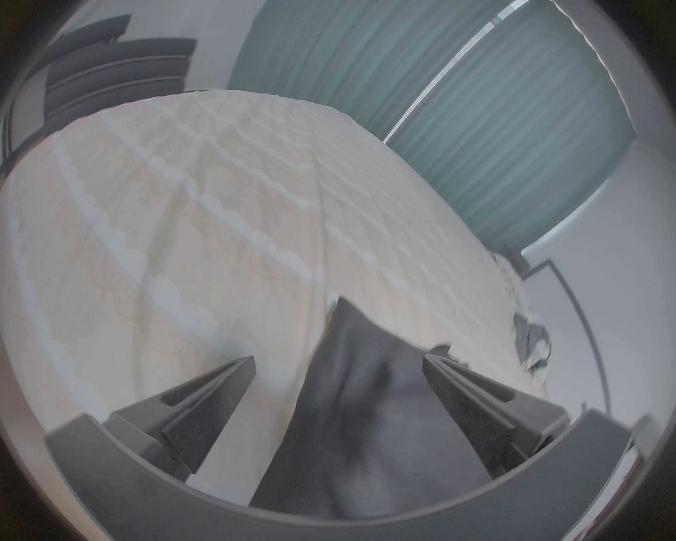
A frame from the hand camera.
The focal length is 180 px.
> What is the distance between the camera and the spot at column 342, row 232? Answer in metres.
0.207 metres
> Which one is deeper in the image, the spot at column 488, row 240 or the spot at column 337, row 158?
the spot at column 488, row 240
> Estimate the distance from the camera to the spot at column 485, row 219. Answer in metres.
1.369 metres
